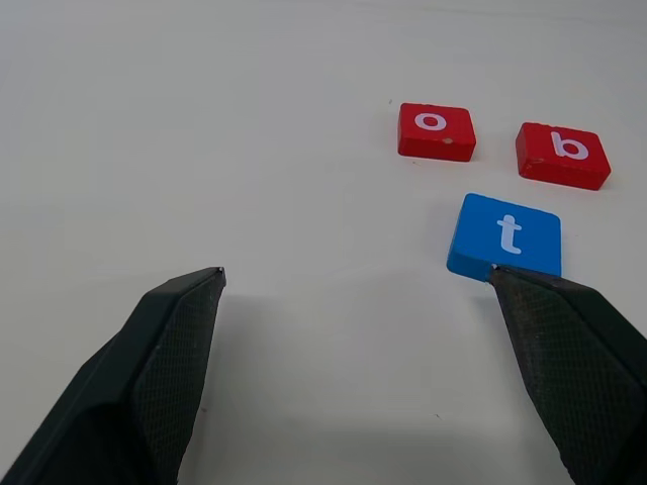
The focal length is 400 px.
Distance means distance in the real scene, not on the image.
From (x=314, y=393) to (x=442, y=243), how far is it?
0.072 m

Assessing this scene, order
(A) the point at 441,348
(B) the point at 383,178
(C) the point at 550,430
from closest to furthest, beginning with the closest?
(C) the point at 550,430, (A) the point at 441,348, (B) the point at 383,178

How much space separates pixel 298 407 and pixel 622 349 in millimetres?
70

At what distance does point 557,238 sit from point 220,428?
11.8 centimetres

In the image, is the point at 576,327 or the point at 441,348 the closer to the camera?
the point at 576,327

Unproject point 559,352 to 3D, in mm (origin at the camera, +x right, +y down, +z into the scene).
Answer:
(45, 21, 74)

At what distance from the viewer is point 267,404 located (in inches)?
3.98

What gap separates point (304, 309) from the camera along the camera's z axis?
0.394ft

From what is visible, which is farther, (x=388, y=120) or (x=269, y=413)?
(x=388, y=120)

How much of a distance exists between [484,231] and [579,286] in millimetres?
55

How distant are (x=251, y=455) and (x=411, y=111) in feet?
0.508

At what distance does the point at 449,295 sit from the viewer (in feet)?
0.416

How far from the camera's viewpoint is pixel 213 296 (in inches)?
3.63

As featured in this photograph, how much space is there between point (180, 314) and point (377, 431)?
5.7 centimetres

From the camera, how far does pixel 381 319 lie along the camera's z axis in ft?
0.390

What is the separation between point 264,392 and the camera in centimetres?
10.3

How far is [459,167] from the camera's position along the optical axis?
174 mm

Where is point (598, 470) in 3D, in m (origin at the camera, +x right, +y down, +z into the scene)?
(0.046, 0.037, 0.064)

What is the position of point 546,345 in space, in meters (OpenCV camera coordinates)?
(0.045, 0.020, 0.078)

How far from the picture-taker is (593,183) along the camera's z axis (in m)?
0.163

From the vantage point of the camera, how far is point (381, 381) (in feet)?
0.347

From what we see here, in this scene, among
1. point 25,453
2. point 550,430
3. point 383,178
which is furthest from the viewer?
point 383,178
